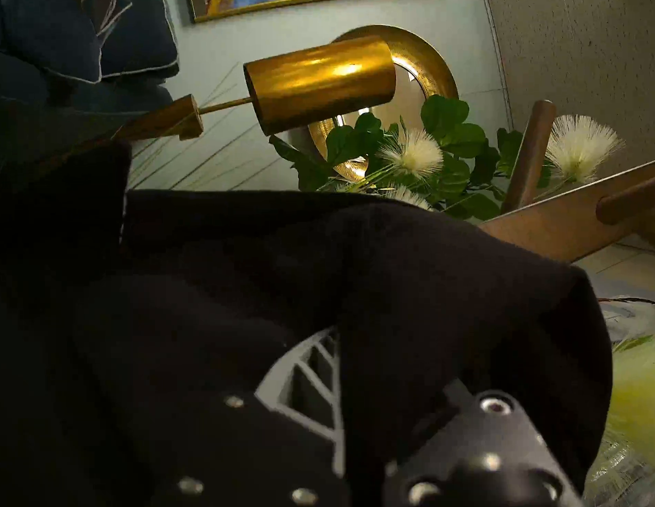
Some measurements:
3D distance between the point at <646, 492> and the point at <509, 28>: 1878 mm.
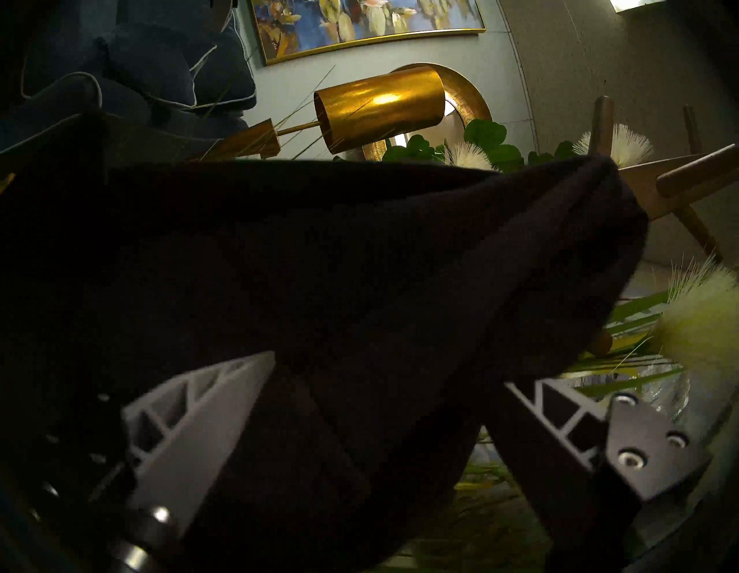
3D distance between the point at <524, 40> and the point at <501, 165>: 996 mm.
